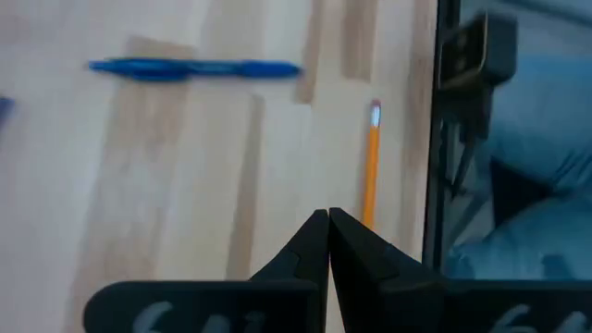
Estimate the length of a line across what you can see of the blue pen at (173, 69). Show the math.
Physical size ≈ 13.8 cm
Opposite edges: (90, 68), (299, 73)
Size in the image = √((299 - 90)² + (73 - 68)²) = 209 px
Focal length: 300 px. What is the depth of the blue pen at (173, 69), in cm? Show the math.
Depth = focal length · physical size / size in the image = 300 · 13.8 / 209 = 19.8 cm
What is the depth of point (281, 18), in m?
0.222
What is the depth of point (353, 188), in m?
0.216
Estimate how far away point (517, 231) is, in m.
0.238
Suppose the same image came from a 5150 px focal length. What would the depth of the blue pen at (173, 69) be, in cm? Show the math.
Depth = focal length · physical size / size in the image = 5150 · 13.8 / 209 = 340.0 cm
